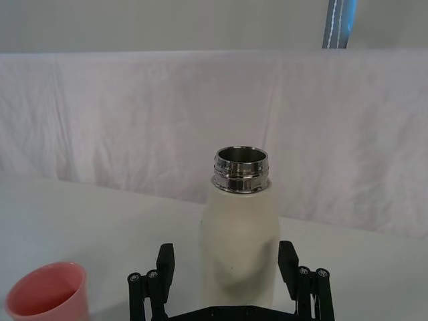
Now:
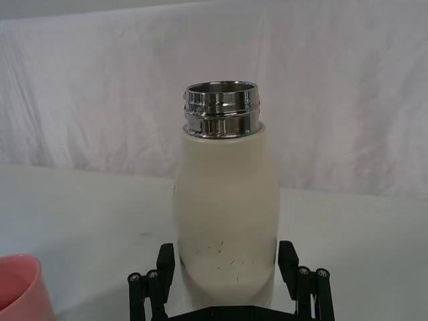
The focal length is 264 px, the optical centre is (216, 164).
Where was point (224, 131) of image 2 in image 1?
[242, 188]
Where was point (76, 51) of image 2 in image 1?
[111, 83]
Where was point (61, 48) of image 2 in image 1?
[98, 80]
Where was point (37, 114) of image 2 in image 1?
[69, 134]
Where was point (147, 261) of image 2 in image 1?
hidden
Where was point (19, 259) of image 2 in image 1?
[68, 267]
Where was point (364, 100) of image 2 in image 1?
[363, 144]
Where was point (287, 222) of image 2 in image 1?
hidden
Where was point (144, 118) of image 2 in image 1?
[166, 145]
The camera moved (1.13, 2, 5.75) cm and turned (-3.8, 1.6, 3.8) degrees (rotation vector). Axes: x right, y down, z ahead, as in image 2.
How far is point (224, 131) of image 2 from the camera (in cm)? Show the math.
Same point in image 1: (242, 188)
Lens distortion: small
With the camera's turn undone = (242, 188) rotated by (3.8, -1.6, -3.8) degrees = (235, 169)
Parallax in y = 169 − 131 = 38 px
Pixels from centre = 169 − 164 = 5 px
Depth = (focal length × move down − pixels from centre × move ahead) / parallax = (264 × 2 − 5 × 5.75) / 38 = (528 − 28.75) / 38 = 499.25 / 38 = 13.1 cm
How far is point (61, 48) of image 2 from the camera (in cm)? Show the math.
Same point in image 1: (98, 80)
Lens distortion: small
With the camera's turn undone = (98, 80) rotated by (3.8, -1.6, -3.8) degrees = (80, 68)
Parallax in y = 68 − 48 = 20 px
Pixels from centre = 68 − 164 = -96 px
Depth = (focal length × move down − pixels from centre × move ahead) / parallax = (264 × 2 − (-96) × 5.75) / 20 = (528 − (-552)) / 20 = 1080 / 20 = 54.0 cm
